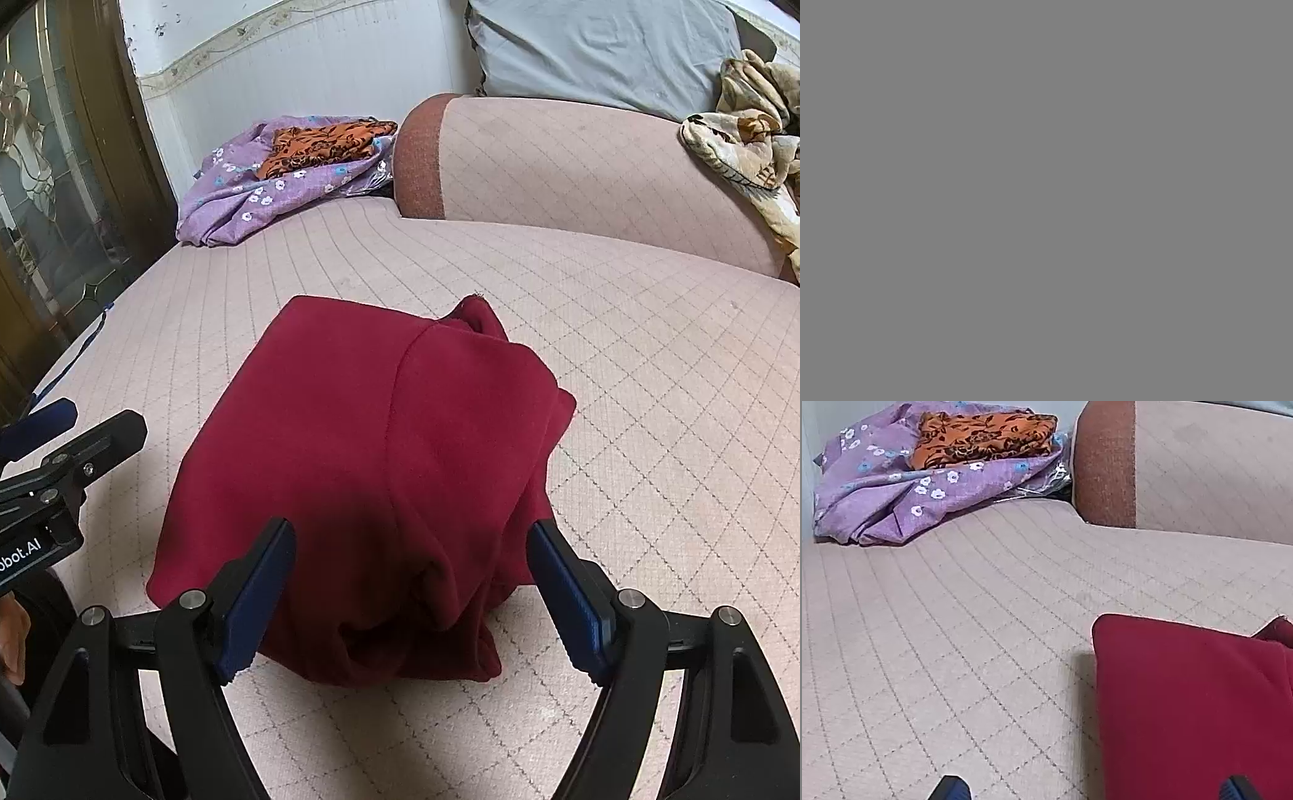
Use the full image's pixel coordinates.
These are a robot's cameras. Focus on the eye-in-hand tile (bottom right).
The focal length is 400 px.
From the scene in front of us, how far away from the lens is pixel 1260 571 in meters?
0.47

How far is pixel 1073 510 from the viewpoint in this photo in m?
0.68

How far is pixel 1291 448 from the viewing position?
0.57m

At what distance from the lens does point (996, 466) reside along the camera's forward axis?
24.82 inches

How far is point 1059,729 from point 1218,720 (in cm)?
11.6

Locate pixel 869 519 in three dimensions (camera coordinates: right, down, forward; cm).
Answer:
(-28.0, -13.6, 59.0)

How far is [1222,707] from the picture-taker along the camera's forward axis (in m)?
0.21

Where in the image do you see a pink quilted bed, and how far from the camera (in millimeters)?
[917,652], 360 millimeters

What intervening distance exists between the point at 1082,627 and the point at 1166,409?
18.50 inches

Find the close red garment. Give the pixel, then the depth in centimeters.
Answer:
(1218, 743), 18.6 centimeters

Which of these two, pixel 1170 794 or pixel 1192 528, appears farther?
pixel 1192 528

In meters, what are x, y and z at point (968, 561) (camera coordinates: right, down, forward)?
(-0.103, -0.052, 0.518)

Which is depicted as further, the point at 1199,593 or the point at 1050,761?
the point at 1199,593

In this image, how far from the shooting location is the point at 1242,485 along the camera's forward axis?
1.915 feet

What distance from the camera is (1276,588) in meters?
0.43

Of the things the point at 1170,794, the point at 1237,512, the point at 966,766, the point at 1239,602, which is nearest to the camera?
the point at 1170,794

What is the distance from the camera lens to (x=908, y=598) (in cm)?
45.2

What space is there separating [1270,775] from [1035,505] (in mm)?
572

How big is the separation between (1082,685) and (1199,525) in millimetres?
426
